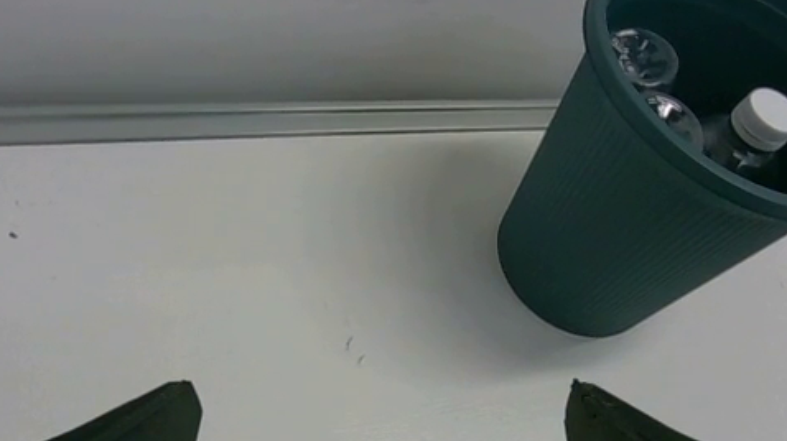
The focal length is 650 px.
gap fingertips the white cap at [766, 119] (inches): 15
